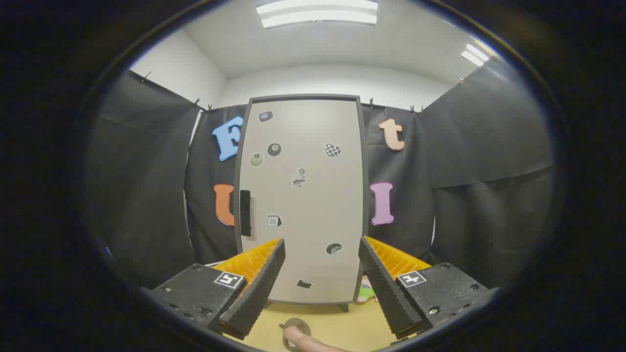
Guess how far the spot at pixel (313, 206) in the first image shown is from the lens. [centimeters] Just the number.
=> 45.7
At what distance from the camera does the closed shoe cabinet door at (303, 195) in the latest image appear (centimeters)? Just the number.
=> 46.5
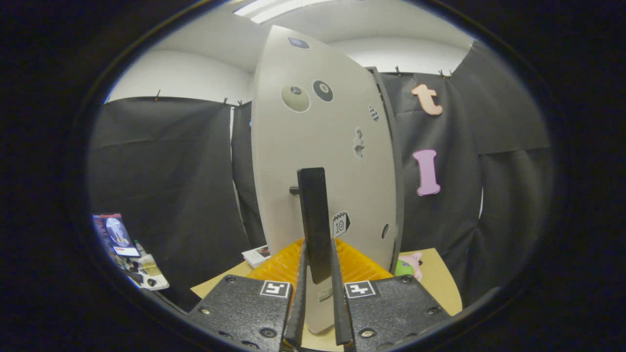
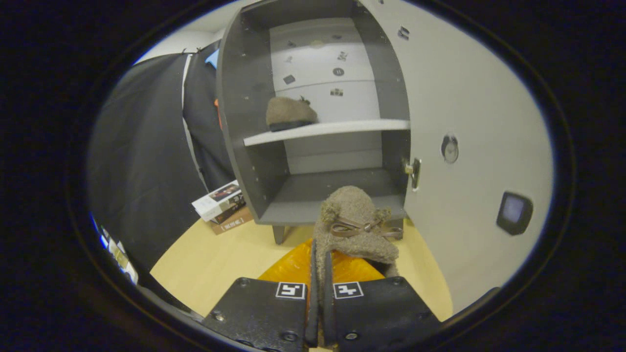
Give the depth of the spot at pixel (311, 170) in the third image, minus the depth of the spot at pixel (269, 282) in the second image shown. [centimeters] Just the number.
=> 56.4
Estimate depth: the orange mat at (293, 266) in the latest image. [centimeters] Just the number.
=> 9.2
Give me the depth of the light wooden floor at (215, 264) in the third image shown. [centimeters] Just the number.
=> 34.3
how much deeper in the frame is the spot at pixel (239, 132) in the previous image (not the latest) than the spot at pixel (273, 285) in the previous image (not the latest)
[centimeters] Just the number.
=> 76.6
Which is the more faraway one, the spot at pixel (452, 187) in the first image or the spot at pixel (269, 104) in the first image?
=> spot at pixel (452, 187) in the first image
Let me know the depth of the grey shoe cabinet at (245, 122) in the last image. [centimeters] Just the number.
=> 31.0
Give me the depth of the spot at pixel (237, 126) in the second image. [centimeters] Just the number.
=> 82.9
